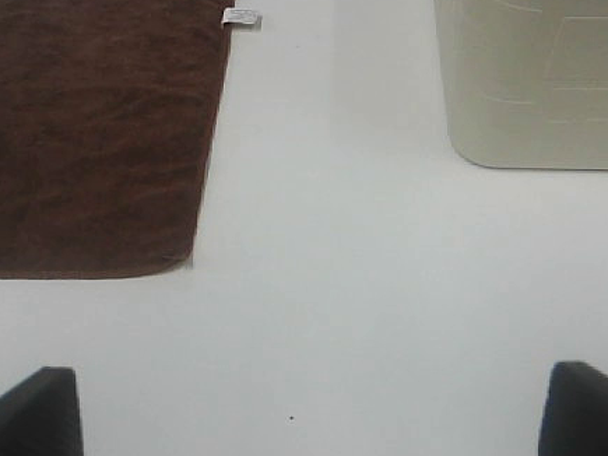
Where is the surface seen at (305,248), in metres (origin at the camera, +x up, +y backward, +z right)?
(-0.013, -0.447, 0.001)

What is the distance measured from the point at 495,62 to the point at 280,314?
19.7 centimetres

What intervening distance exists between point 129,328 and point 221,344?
0.056 m

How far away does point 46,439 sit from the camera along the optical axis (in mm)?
104

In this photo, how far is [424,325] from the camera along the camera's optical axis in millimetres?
411

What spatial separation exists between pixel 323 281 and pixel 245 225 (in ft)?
0.221

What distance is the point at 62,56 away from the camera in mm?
565

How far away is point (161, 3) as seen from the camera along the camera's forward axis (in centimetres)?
61.2

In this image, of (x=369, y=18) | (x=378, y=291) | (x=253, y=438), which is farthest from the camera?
(x=369, y=18)

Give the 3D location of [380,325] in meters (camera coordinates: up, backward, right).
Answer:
(-0.057, -0.411, 0.045)

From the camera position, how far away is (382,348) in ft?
1.316

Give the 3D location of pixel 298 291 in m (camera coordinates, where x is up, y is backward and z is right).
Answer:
(-0.039, -0.426, -0.003)

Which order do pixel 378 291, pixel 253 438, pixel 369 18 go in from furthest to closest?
1. pixel 369 18
2. pixel 378 291
3. pixel 253 438

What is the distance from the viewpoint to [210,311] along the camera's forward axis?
1.372 feet

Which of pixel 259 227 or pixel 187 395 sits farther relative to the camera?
pixel 259 227

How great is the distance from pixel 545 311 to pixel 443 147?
0.145m

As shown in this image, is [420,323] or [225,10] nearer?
[420,323]

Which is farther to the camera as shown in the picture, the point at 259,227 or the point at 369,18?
the point at 369,18

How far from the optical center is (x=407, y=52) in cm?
57.2

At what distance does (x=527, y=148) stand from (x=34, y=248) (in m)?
0.328

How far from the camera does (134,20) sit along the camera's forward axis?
0.597 meters

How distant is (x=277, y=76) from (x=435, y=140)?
0.137 meters

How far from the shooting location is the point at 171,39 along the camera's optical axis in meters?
0.580
